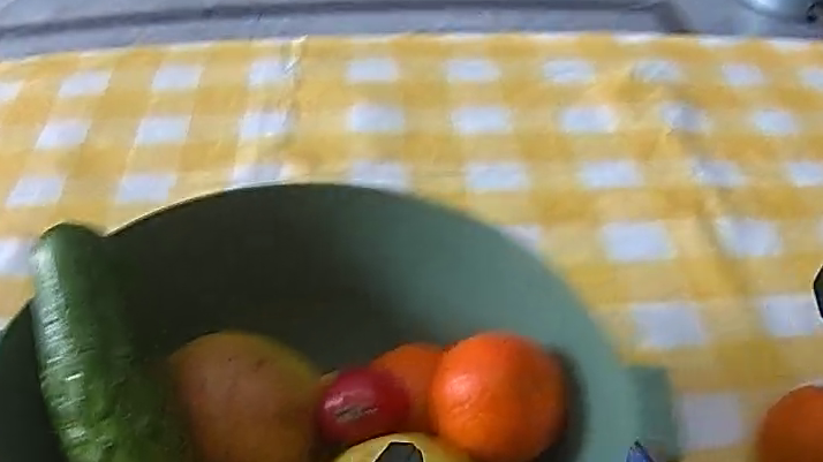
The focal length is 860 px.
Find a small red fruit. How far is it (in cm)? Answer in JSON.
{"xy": [361, 404], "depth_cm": 26.0}
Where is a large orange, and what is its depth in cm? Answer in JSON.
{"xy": [496, 394], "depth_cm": 25.9}
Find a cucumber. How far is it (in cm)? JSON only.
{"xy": [118, 425], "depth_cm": 22.3}
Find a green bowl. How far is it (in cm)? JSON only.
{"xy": [336, 270], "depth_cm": 31.6}
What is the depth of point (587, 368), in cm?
26.9
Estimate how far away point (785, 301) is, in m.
0.404
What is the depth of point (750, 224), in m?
0.448
